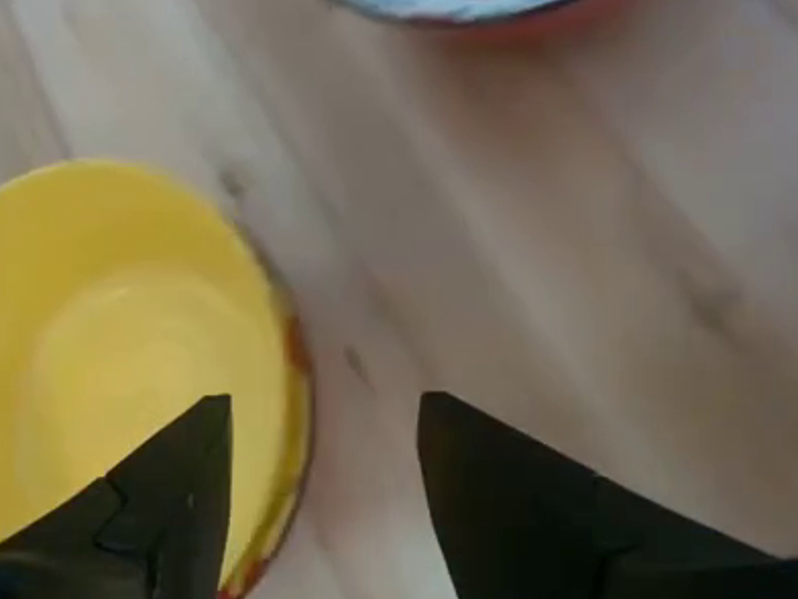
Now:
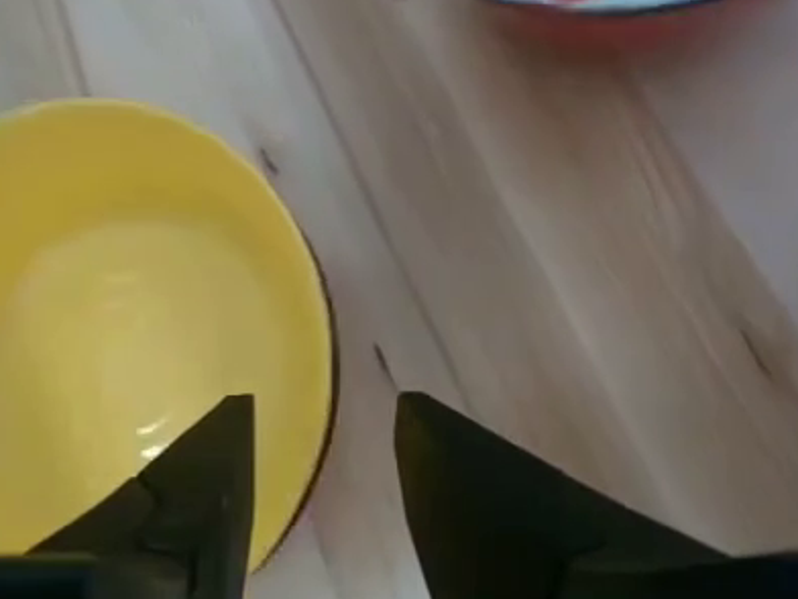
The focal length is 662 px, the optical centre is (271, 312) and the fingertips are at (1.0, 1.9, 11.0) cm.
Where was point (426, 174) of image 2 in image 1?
[376, 178]
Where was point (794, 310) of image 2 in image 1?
[732, 259]
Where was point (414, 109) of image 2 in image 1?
[358, 114]
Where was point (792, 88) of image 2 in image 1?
[709, 46]
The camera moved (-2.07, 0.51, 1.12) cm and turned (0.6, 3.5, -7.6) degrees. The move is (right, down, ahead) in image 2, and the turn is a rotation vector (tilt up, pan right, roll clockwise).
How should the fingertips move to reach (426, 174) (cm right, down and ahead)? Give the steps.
Match in image 1: (376, 178)
Lens distortion: small
With the camera's turn undone = (376, 178) rotated by (-0.6, -3.5, 7.6) degrees = (351, 199)
Disparity in x = 351 - 426 = -75 px
Pixels from centre = 351 - 271 = 80 px
Depth = (focal length * move right - pixels from centre * move ahead) / disparity = (662 * (-2.07) - 80 * 1.12) / (-75) = (-1370.34 - 89.6) / (-75) = -1459.94 / (-75) = 19.5 cm
Right of the camera = (x - centre x) * depth / focal length = (426 - 271) * 19.5 / 662 = 4.6 cm
Down from the camera = (y - centre y) * depth / focal length = (174 - 312) * 19.5 / 662 = -4.1 cm
From the fingertips = (right, down, depth) - fingertips = (4.6, -4.1, 19.5) - (1.0, 1.9, 11.0) = (3.6, -6.0, 8.5) cm
Would the fingertips close on that exact spot? no
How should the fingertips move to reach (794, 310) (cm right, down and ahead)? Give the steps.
Match in image 1: (732, 259)
Lens distortion: small
With the camera's turn undone = (732, 259) rotated by (-0.6, -3.5, 7.6) degrees = (677, 324)
Disparity in x = 677 - 794 = -117 px
Pixels from centre = 677 - 271 = 406 px
Depth = (focal length * move right - pixels from centre * move ahead) / disparity = (662 * (-2.07) - 406 * 1.12) / (-117) = (-1370.34 - 454.72) / (-117) = -1825.06 / (-117) = 15.6 cm
Right of the camera ≈ 12.5 cm
Down from the camera ≈ 0.0 cm
From the fingertips = (right, down, depth) - fingertips = (12.5, 0.0, 15.6) - (1.0, 1.9, 11.0) = (11.5, -1.9, 4.6) cm
Would the fingertips close on that exact spot? no
